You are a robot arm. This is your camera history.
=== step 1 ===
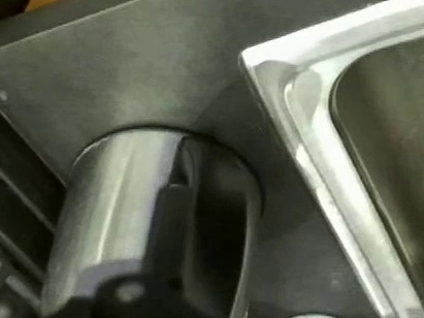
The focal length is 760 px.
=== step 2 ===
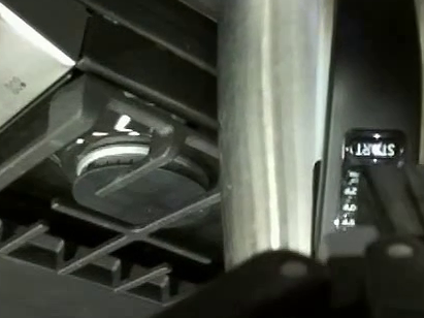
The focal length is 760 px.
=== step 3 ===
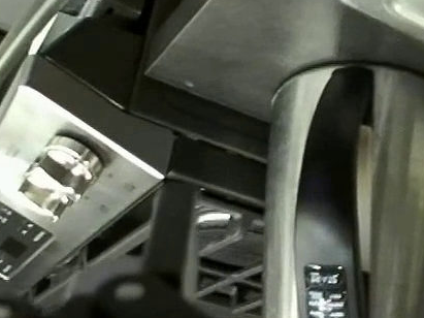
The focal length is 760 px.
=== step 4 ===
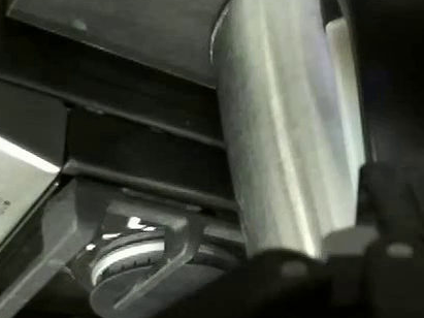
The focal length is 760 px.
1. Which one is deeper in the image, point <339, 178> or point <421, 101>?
point <339, 178>
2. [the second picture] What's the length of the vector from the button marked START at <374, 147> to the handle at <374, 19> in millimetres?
approximately 54 millimeters
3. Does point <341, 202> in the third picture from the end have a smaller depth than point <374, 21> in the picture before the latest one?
yes
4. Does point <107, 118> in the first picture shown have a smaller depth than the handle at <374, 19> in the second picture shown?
no
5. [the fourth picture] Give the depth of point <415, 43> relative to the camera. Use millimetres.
approximately 246 millimeters
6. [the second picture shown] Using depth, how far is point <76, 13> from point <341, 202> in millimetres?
approximately 230 millimeters
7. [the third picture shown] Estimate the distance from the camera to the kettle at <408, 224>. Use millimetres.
approximately 521 millimeters
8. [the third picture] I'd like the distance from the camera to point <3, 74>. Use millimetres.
approximately 824 millimeters
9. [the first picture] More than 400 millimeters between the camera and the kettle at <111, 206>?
yes
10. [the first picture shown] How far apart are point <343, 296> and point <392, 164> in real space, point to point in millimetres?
approximately 127 millimeters
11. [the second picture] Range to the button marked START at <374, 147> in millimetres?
approximately 299 millimeters
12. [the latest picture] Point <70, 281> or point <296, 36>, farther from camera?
point <70, 281>
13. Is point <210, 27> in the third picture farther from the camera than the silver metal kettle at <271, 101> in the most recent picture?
yes
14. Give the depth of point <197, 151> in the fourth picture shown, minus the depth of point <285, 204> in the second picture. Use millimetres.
59 millimeters
